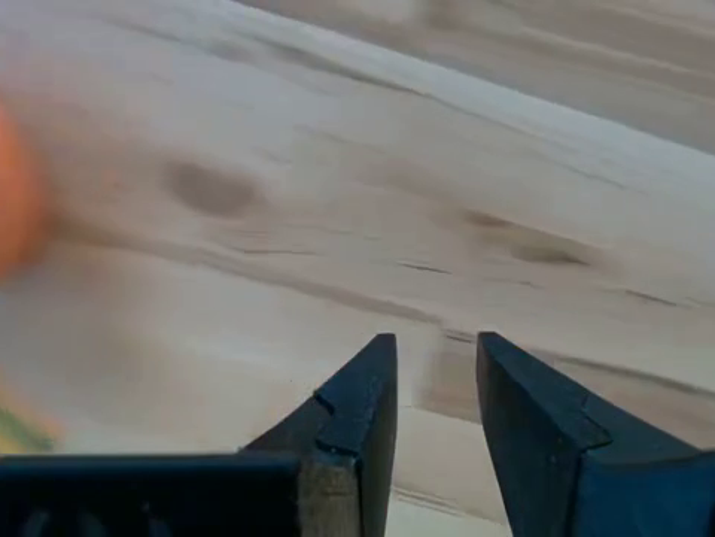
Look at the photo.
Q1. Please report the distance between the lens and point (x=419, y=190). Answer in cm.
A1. 17.7 cm, roughly.

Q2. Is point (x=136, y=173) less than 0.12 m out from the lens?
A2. no

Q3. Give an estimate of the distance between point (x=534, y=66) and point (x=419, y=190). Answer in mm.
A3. I get 57 mm.

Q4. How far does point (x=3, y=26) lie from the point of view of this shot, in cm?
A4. It's roughly 17.4 cm from the lens.

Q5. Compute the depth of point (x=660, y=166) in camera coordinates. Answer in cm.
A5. About 16.5 cm.

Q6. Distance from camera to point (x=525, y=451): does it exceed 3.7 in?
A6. no

